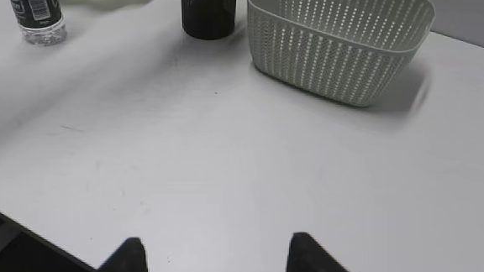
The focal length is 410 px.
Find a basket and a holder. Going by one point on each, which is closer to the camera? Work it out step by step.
Basket: pixel (334, 50), depth: about 44.5 cm
Holder: pixel (208, 16), depth: about 56.1 cm
Depths: 44.5 < 56.1
Closer to the camera: basket
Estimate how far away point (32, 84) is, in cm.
51.1
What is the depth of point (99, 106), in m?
0.489
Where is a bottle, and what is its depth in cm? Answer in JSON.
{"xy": [37, 16], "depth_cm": 52.9}
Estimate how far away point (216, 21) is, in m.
0.568
